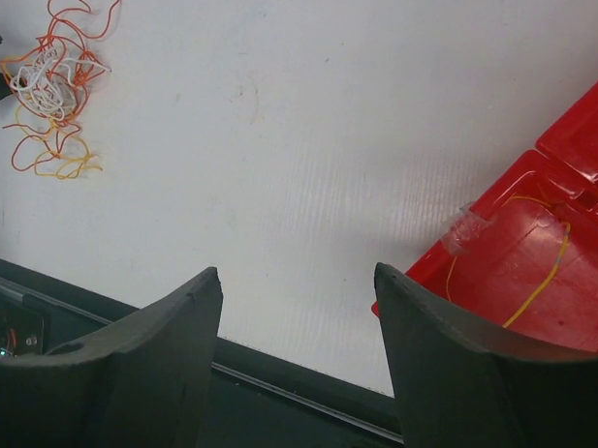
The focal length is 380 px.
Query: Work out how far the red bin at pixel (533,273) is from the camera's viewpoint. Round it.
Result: 24 centimeters
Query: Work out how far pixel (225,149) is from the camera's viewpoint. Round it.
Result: 36 centimeters
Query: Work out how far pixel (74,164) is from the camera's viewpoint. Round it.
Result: 46 centimeters
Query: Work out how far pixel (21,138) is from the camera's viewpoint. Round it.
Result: 50 centimeters
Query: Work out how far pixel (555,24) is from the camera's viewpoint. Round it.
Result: 24 centimeters
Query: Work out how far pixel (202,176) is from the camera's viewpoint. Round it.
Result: 37 centimeters
